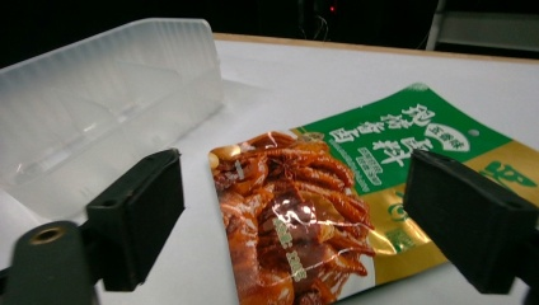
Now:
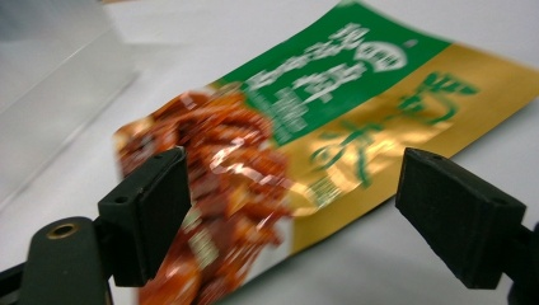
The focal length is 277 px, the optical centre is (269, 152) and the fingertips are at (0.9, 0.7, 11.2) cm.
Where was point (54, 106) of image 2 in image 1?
[163, 119]
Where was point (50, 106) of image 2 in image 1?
[161, 119]
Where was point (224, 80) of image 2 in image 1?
[305, 128]
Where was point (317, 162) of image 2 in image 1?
[393, 214]
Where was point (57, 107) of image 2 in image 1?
[165, 121]
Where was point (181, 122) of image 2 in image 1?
[271, 156]
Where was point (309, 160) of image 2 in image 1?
[387, 212]
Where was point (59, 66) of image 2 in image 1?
[177, 89]
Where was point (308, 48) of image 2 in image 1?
[382, 117]
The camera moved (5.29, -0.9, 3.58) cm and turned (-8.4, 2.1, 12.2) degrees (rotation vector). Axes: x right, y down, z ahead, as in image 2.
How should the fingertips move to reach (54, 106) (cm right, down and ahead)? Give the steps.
In image 1: (163, 119)
Lens distortion: small
Corrected for the turn = (163, 119) rotated by (8.4, -2.1, -12.2) degrees = (139, 102)
Parallax in x = 139 - 54 = 85 px
Pixels from centre = 139 - 269 = -130 px
Depth = (focal length × move right - pixels from centre × move ahead) / parallax = (277 × 5.29 - (-130) × 3.58) / 85 = (1465.33 - (-465.4)) / 85 = 1930.73 / 85 = 22.7 cm
Right of the camera ≈ -17.8 cm
Down from the camera ≈ -3.8 cm
From the fingertips = (right, down, depth) - fingertips = (-17.8, -3.8, 22.7) - (0.9, 0.7, 11.2) = (-18.7, -4.5, 11.5) cm
Between the fingers? no
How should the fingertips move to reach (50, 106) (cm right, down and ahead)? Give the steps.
In image 1: (161, 119)
Lens distortion: small
Corrected for the turn = (161, 119) rotated by (8.4, -2.1, -12.2) degrees = (137, 102)
Parallax in x = 137 - 50 = 87 px
Pixels from centre = 137 - 269 = -132 px
Depth = (focal length × move right - pixels from centre × move ahead) / parallax = (277 × 5.29 - (-132) × 3.58) / 87 = (1465.33 - (-472.56)) / 87 = 1937.89 / 87 = 22.3 cm
Right of the camera ≈ -17.8 cm
Down from the camera ≈ -3.8 cm
From the fingertips = (right, down, depth) - fingertips = (-17.8, -3.8, 22.3) - (0.9, 0.7, 11.2) = (-18.7, -4.5, 11.1) cm
Between the fingers? no
